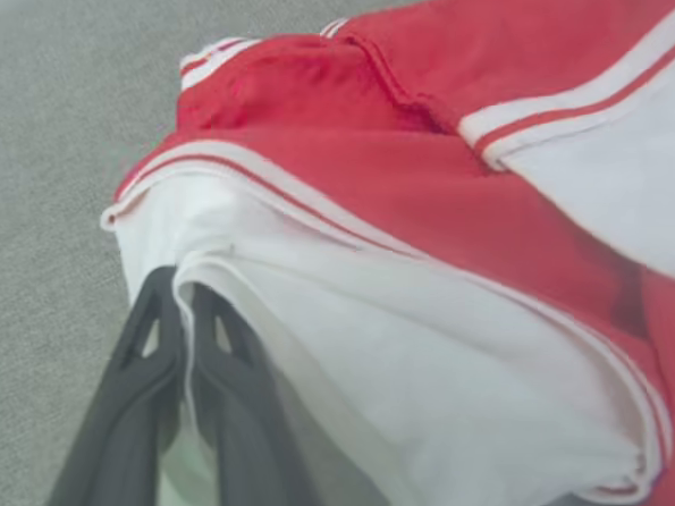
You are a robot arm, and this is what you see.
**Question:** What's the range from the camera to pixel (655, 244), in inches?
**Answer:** 6.5 in

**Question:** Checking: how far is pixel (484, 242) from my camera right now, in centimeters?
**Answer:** 16.3 cm

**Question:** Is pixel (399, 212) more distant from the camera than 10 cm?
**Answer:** Yep

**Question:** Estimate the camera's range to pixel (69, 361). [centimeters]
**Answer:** 20.5 cm

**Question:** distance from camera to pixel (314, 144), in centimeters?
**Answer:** 15.6 cm

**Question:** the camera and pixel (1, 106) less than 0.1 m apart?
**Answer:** Nope

